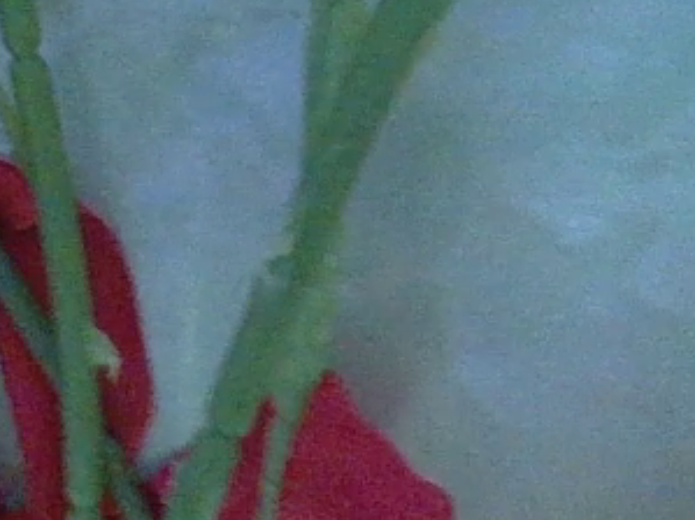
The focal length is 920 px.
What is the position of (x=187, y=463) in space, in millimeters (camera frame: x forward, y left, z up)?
(121, 22, -28)

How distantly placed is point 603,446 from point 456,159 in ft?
0.141

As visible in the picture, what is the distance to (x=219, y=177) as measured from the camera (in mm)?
116

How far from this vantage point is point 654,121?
0.388 ft

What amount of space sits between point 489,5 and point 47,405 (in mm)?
74

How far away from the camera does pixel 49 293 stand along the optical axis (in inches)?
4.39

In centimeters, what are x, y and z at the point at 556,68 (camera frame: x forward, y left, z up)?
(11.6, -2.5, 2.3)

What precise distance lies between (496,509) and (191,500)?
41mm

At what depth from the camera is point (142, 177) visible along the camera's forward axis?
11.5 centimetres

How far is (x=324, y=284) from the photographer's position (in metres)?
0.119

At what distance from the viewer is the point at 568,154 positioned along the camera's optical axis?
11.8 cm

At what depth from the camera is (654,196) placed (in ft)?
0.393

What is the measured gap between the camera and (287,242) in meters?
0.118

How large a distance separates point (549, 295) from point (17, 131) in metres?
0.070

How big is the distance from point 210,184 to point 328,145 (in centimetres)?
1.6

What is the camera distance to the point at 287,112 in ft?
0.377

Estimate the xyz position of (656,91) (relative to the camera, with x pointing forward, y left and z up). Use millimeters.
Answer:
(118, -37, 20)

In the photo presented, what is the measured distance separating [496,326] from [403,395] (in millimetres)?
15
